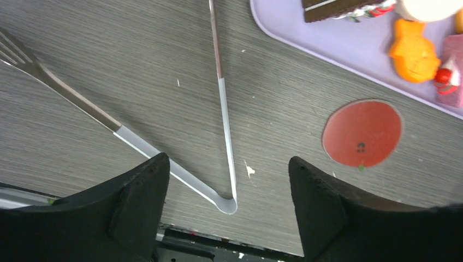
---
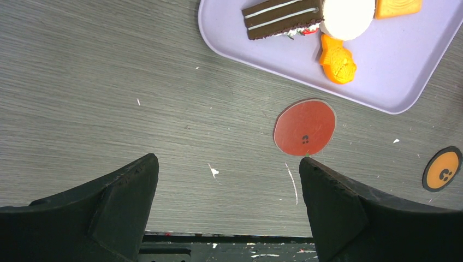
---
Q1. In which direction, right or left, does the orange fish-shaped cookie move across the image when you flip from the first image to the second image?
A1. left

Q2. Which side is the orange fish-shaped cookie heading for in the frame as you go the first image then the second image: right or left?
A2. left

